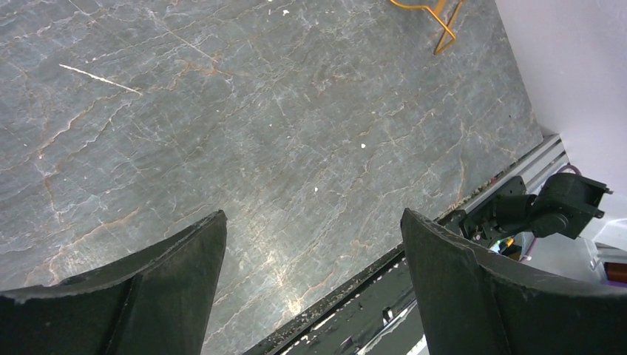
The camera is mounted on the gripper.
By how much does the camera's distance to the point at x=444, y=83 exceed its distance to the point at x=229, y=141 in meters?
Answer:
0.190
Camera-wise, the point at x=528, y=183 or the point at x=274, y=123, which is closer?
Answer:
point at x=274, y=123
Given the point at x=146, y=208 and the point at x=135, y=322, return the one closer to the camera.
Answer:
point at x=135, y=322
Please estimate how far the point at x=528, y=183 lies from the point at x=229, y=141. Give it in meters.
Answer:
0.586
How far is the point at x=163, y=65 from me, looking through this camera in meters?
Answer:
0.335
